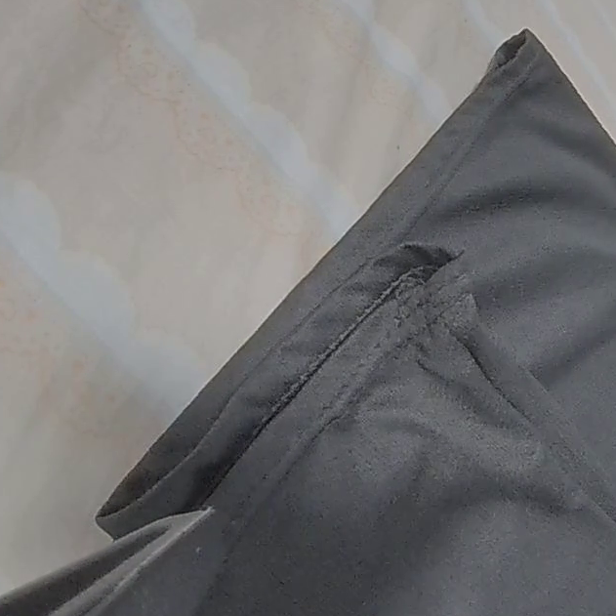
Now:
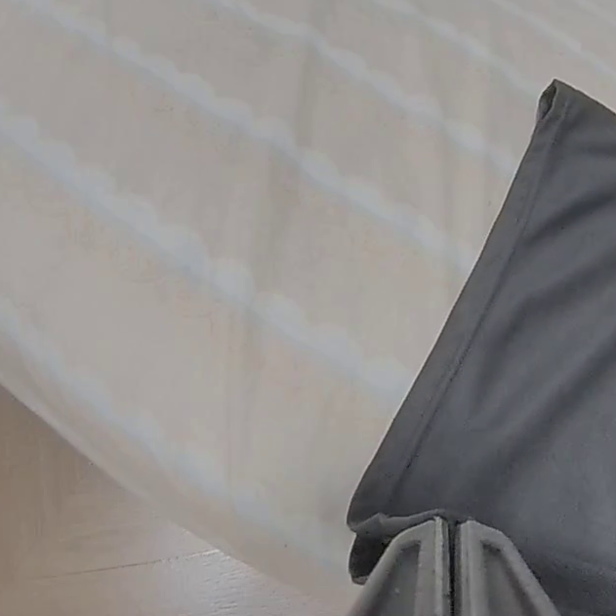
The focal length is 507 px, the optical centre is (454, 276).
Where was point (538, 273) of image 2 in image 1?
[437, 265]
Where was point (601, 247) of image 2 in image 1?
[527, 254]
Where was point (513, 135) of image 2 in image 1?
[455, 75]
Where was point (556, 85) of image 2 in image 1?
[527, 37]
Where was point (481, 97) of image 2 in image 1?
[429, 14]
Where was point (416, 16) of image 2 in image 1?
out of view
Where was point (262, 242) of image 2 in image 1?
[33, 94]
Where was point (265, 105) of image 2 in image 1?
out of view
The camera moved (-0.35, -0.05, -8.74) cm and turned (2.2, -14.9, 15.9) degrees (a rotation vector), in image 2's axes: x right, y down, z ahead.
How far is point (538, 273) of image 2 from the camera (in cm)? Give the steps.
Same point in image 1: (437, 265)
Lens distortion: small
Without the rotation = (437, 265) rotated by (-2.2, 14.9, -15.9) degrees = (569, 271)
Parallax in x = 569 - 538 = 31 px
Pixels from centre = 569 - 454 = 115 px
Depth = (focal length · move right - pixels from centre · move ahead) / parallax = (507 · (-0.35) - 115 · (-8.74)) / 31 = (-177.45 - (-1005.1)) / 31 = 827.65 / 31 = 26.7 cm
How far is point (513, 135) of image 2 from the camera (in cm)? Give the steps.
Same point in image 1: (455, 75)
Lens distortion: too large to triangulate
Estimated depth ≈ 31.3 cm
